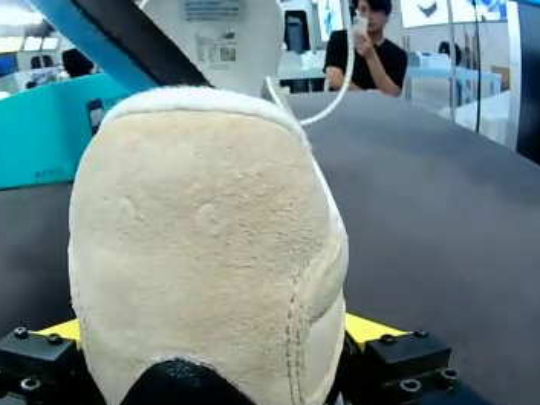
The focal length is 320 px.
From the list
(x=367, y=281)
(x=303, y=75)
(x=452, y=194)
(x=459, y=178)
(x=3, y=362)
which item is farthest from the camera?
(x=303, y=75)

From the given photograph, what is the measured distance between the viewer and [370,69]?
1.479 meters

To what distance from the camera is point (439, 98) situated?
322.6cm

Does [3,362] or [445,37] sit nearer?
[3,362]

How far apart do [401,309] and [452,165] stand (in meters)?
0.259

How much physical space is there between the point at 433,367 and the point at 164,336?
0.075 m

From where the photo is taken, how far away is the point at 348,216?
26.0 centimetres

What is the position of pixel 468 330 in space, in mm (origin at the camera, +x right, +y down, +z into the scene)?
(108, 68, 139)

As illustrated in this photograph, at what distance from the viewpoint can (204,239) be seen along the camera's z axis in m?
0.066

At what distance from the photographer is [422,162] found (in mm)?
361

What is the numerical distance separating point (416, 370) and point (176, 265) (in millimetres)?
71

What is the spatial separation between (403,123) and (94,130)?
20.88 inches

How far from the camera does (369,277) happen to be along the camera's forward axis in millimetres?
190

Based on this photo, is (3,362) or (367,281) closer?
(3,362)

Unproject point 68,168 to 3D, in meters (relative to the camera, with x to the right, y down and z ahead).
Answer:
(-0.270, -0.044, 0.374)

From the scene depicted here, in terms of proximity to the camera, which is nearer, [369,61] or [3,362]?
[3,362]

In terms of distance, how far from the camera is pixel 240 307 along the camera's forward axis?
6.5 centimetres

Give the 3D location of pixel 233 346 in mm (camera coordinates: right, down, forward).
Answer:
(-7, 31, 64)

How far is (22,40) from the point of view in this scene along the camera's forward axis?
170.62 inches

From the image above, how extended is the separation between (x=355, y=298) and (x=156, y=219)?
14.1cm

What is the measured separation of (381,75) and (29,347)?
1692 millimetres

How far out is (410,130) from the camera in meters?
0.500

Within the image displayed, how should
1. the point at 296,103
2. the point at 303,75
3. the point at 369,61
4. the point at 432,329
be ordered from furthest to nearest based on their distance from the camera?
the point at 303,75 → the point at 369,61 → the point at 296,103 → the point at 432,329
